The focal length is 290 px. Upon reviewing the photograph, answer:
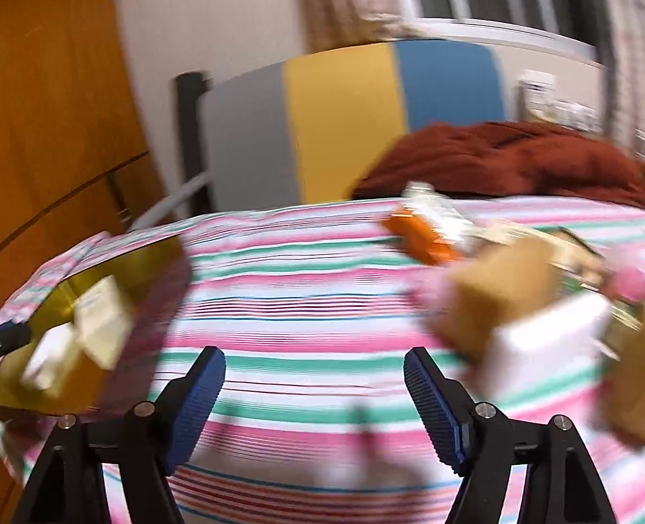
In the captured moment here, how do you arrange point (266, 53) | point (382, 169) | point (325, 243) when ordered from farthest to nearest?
point (266, 53) → point (382, 169) → point (325, 243)

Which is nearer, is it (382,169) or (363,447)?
(363,447)

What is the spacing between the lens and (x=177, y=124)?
1.10 meters

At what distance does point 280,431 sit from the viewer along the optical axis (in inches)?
6.63

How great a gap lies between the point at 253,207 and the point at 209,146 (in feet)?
1.02

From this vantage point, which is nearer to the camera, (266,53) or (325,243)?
(325,243)

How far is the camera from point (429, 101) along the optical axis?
0.80m

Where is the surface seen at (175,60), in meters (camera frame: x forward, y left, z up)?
(1.050, 0.707, 0.993)

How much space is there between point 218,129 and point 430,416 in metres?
1.15

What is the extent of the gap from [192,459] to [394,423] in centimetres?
13.8

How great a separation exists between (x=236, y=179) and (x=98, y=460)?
3.583 feet

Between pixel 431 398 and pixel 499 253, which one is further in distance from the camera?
pixel 499 253

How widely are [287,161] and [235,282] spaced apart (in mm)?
752

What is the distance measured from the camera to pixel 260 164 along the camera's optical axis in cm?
100.2

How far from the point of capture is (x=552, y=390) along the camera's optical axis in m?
0.15

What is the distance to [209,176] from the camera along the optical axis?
41.98 inches

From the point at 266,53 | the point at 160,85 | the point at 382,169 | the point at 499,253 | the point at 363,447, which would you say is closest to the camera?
the point at 363,447

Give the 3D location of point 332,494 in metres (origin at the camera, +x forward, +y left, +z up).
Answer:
(0.127, -0.007, -0.131)

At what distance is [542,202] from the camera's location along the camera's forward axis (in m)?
0.37

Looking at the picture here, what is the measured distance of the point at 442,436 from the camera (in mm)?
71

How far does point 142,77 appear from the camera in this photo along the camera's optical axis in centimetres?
110.0

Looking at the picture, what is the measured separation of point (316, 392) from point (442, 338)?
0.353 ft

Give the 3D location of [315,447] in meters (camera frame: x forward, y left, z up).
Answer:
(0.155, 0.003, -0.115)
